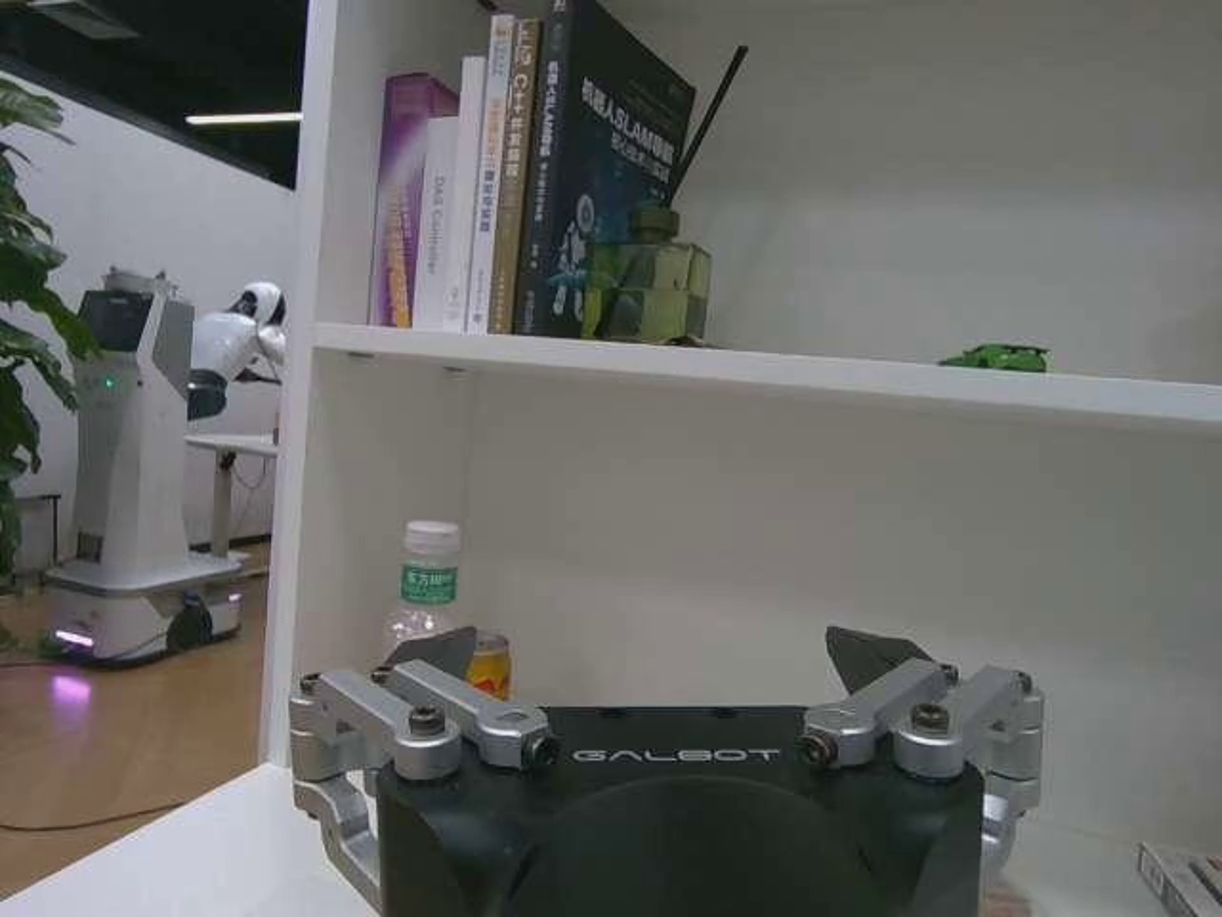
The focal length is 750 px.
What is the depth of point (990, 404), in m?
0.406
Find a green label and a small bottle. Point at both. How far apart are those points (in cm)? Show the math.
Green label: pixel (426, 583), depth ≈ 54.0 cm
Small bottle: pixel (646, 285), depth ≈ 57.5 cm
Gap in the image plane ≈ 27.4 cm
Depth gap = 57.5 − 54.0 = 3.5 cm
Distance = √(gap in the image plane² + depth gap²) = √(27.4² + 3.5²) = 27.6 cm
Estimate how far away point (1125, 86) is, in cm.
56.4
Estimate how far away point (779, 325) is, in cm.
66.3
